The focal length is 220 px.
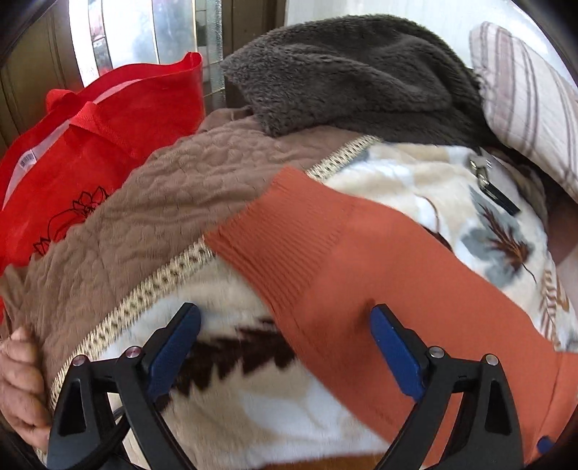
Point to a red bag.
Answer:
(90, 145)

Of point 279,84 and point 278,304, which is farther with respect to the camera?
point 279,84

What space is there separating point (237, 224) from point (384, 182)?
0.374 feet

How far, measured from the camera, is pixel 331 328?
0.105 meters

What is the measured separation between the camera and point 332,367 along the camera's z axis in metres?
0.098

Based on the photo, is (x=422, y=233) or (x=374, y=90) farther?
(x=374, y=90)

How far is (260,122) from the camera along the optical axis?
16.9cm

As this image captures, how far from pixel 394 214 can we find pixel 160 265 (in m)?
0.153

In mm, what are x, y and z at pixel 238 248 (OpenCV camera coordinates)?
(-26, 4, 121)

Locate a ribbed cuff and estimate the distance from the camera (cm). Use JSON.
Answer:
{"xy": [278, 224], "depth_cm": 13.1}

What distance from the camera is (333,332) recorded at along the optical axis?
0.105 meters

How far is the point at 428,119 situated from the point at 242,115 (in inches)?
8.31

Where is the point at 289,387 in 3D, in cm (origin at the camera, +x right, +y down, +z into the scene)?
(0.3, 7.2, 9.4)

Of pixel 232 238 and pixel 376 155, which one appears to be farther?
pixel 376 155

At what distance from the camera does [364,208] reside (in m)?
0.142

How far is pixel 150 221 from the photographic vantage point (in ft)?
0.403

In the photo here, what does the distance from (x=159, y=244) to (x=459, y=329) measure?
20.0 centimetres

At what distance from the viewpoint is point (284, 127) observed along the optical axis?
0.173 m

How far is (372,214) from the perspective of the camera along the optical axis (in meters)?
0.140

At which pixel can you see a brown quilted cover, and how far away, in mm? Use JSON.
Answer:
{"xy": [145, 217], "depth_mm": 123}

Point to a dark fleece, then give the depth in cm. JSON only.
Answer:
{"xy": [343, 72], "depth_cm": 15.5}
